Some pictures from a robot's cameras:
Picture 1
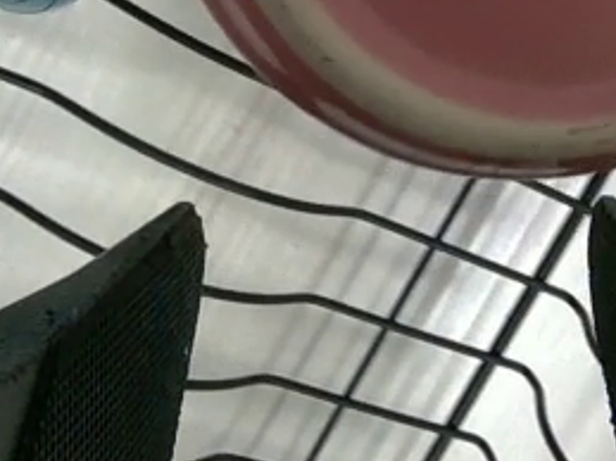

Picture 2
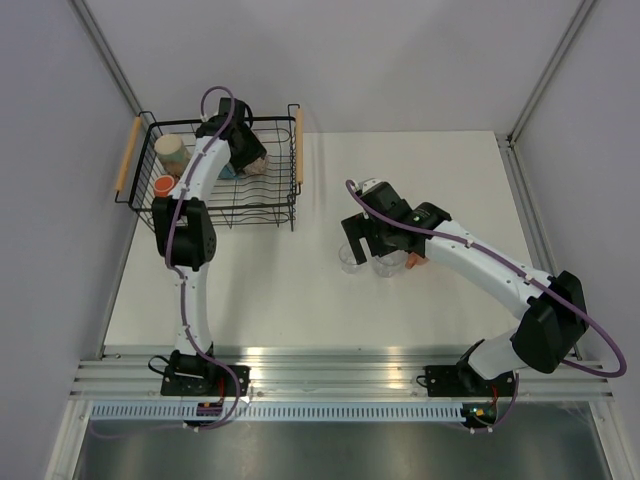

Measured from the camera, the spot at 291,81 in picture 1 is 95 millimetres away.
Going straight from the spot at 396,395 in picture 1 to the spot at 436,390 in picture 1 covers 13 millimetres.
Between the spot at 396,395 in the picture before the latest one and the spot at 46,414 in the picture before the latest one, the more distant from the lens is the spot at 396,395 in the picture before the latest one.
